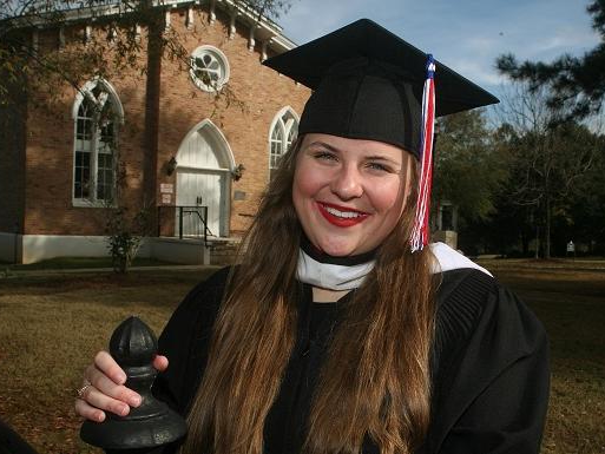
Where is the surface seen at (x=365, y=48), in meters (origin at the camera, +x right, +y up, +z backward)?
(0.20, 0.56, -2.13)

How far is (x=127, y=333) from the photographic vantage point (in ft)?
4.22

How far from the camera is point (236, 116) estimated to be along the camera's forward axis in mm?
22827

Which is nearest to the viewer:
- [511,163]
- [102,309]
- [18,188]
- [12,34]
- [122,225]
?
[12,34]

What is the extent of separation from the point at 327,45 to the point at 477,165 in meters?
32.3

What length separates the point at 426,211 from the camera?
74.0 inches

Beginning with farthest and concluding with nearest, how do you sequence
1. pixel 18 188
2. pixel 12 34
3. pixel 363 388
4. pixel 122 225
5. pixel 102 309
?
pixel 18 188
pixel 122 225
pixel 102 309
pixel 12 34
pixel 363 388

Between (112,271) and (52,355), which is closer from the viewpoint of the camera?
(52,355)

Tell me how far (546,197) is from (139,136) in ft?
65.3

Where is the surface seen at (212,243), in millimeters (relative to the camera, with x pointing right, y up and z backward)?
(-2721, -502, -20709)

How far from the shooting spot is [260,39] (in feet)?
74.8

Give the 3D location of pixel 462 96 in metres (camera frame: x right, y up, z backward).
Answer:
(0.54, 0.44, -2.24)

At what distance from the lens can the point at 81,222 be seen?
66.7 ft

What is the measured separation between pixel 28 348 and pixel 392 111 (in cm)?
702

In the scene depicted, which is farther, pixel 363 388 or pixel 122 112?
pixel 122 112

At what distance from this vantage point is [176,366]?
1.98 m

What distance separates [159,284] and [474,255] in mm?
28993

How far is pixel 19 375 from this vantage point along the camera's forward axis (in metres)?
6.67

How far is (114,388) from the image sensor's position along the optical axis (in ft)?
4.36

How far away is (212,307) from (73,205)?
759 inches

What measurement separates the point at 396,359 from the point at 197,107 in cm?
2085

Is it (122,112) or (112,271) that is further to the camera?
(122,112)

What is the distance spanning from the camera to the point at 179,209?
22.0 m
